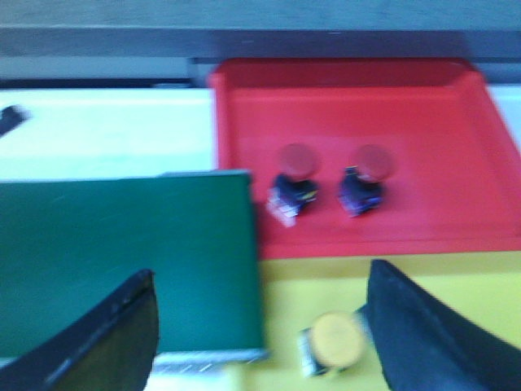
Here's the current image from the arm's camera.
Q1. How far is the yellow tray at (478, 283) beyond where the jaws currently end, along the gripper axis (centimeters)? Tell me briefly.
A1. About 22.6cm along the axis.

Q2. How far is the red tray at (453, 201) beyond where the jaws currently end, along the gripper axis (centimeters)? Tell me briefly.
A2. About 29.7cm along the axis.

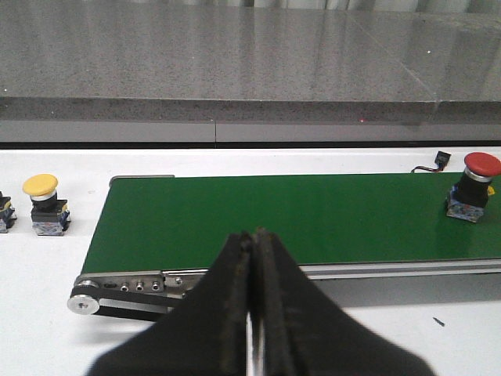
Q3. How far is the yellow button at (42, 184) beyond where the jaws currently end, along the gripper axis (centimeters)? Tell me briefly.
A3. About 33.3cm along the axis.

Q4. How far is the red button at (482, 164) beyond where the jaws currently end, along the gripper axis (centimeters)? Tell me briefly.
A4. About 30.1cm along the axis.

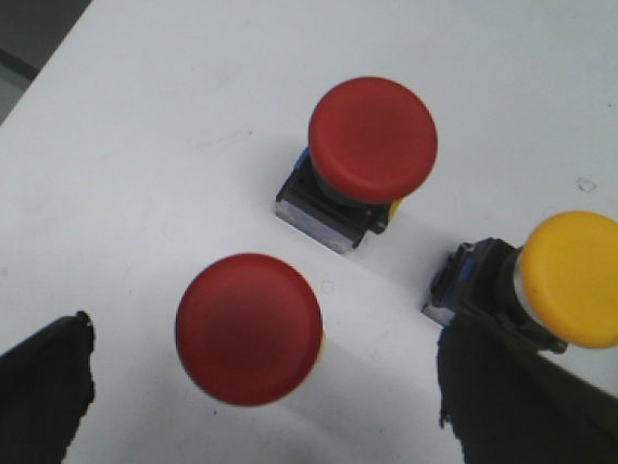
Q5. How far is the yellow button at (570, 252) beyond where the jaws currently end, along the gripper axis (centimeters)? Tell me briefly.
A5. About 4.3cm along the axis.

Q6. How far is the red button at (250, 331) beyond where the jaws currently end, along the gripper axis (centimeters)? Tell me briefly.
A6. About 2.2cm along the axis.

